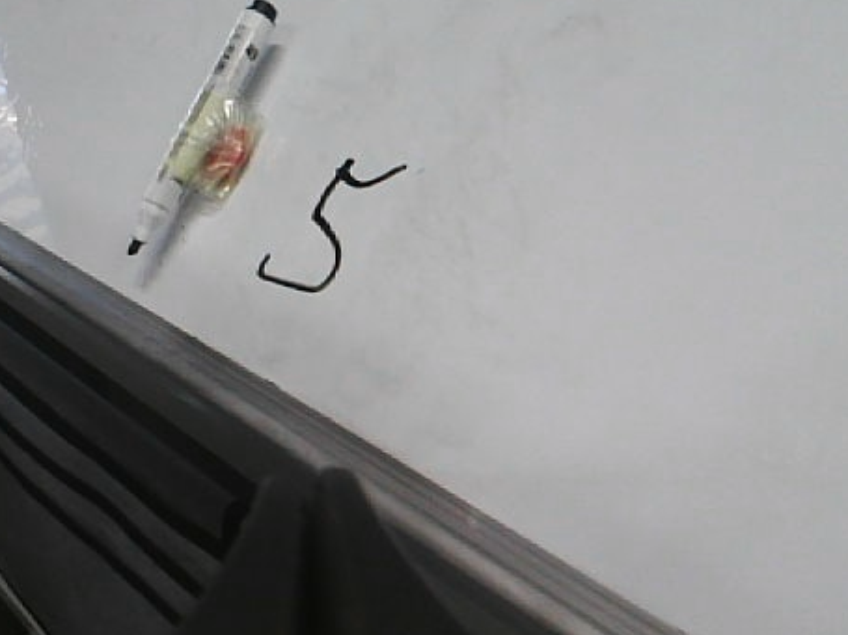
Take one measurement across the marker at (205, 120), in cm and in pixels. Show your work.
True span ≈ 13.1 cm
Opposite edges: (133, 254), (270, 2)
Apparent span = √((270 − 133)² + (254 − 2)²) = 287 px
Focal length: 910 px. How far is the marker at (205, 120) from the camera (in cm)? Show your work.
Depth = focal length × true span / apparent span = 910 × 13.1 / 287 = 41.5 cm
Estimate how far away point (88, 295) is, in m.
0.450
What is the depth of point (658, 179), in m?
0.298
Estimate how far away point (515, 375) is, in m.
0.303
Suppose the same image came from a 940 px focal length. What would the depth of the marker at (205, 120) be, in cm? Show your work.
Depth = focal length × true span / apparent span = 940 × 13.1 / 287 = 42.9 cm
